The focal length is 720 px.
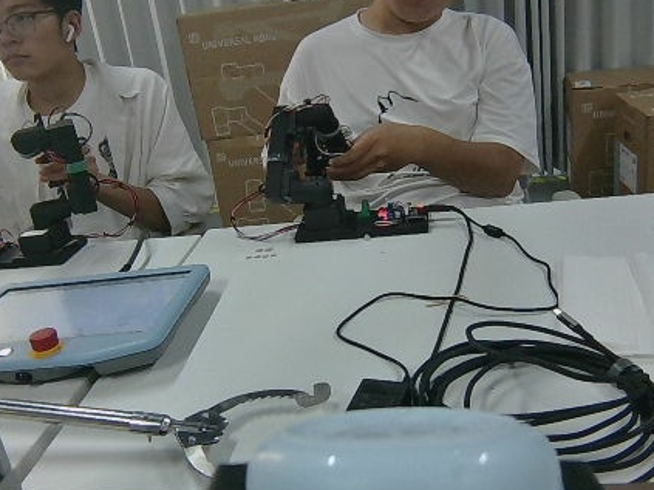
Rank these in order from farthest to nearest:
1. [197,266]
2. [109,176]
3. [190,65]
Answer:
1. [190,65]
2. [109,176]
3. [197,266]

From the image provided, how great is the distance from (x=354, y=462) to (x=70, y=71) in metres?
1.424

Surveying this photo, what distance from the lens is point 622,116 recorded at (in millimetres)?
2609

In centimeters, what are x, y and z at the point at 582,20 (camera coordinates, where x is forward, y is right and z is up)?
(306.4, 110.0, 96.7)

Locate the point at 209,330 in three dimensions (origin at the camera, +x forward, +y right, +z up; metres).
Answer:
(0.846, -0.137, -0.099)

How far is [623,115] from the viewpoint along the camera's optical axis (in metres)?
2.589

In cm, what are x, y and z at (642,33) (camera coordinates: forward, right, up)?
(304.7, 135.6, 91.1)

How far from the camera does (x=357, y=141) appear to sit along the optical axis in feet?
4.277

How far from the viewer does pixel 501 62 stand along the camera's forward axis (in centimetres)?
140.4

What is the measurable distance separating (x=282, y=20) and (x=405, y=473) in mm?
2744

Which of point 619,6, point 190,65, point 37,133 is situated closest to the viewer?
point 37,133

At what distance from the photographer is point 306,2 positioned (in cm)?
267.5

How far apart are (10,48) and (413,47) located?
752 millimetres

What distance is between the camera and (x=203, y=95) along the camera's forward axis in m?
2.818

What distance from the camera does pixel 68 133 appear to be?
1088 millimetres

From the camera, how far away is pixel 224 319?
86.7cm

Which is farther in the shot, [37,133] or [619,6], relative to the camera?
[619,6]

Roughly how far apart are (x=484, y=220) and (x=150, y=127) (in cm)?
73.9

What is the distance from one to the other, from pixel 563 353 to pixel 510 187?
2.408 feet

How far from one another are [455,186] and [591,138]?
5.754 ft

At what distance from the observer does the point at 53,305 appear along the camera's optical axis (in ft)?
2.956

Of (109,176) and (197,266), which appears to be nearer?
(197,266)

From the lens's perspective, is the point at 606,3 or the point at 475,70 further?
the point at 606,3
